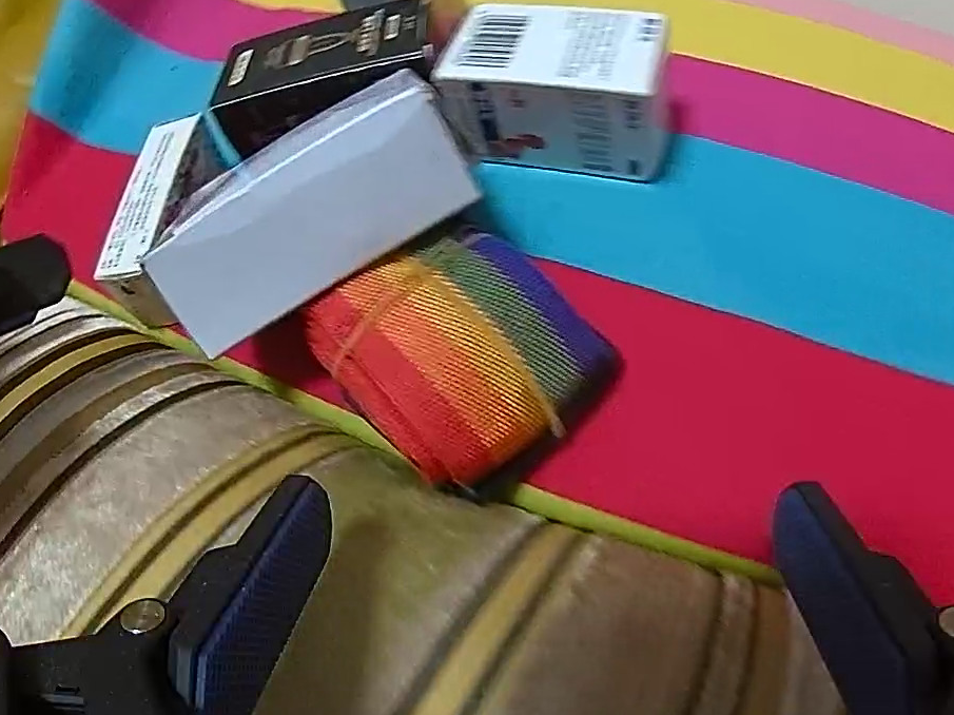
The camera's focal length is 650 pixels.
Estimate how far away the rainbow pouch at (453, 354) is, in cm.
15.7
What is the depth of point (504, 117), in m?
0.197
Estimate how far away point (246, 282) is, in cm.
15.2
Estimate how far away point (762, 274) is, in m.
0.188
